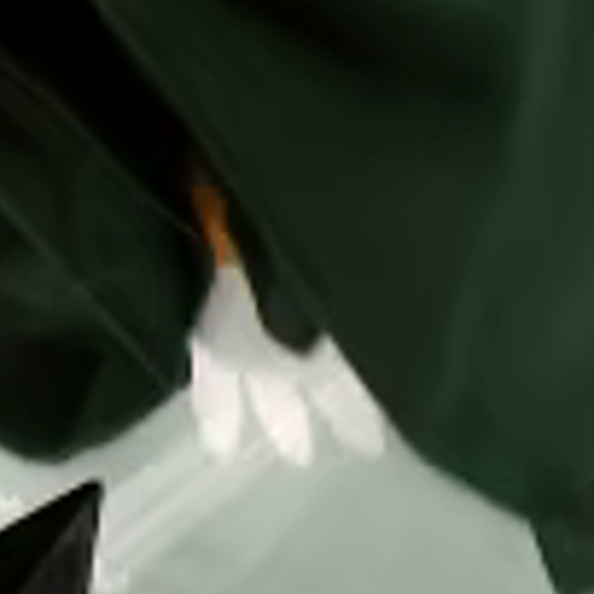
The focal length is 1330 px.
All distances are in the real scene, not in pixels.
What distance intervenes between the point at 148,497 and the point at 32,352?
0.055m

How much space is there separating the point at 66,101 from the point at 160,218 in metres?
0.027

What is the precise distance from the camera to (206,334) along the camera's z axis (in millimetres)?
281

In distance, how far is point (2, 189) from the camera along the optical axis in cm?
25.7

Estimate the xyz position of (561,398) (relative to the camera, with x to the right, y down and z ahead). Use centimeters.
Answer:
(4.6, 1.8, 23.2)

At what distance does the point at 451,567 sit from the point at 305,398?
4.5 centimetres

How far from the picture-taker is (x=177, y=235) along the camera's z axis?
0.253m

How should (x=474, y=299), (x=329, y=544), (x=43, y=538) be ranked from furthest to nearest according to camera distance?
(x=329, y=544)
(x=474, y=299)
(x=43, y=538)

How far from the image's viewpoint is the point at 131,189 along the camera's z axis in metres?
0.248

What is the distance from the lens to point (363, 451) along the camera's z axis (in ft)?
0.885

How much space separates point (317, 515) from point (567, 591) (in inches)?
2.28

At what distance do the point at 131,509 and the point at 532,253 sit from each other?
0.147 metres

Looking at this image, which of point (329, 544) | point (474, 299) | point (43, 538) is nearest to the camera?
point (43, 538)

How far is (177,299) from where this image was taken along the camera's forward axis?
0.264 metres

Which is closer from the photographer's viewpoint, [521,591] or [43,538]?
[43,538]

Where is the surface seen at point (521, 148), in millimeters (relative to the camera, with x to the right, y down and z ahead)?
(35, -23, 205)

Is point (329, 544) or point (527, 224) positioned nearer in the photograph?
point (527, 224)

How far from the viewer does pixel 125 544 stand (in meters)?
0.335

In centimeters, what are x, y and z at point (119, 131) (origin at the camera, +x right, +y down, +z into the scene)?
(-3.2, -3.0, 24.2)

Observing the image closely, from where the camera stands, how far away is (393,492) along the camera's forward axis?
10.65 inches

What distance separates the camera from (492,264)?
218mm

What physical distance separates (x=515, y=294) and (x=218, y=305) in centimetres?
7.5

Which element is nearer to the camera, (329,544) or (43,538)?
(43,538)
